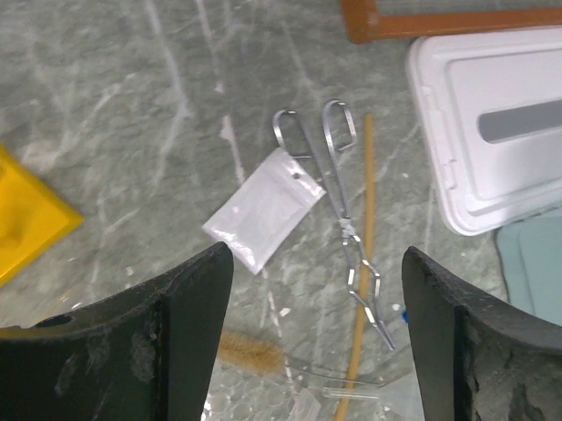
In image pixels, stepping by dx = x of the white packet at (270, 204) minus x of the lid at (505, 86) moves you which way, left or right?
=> left
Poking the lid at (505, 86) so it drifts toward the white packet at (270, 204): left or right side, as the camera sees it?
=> right
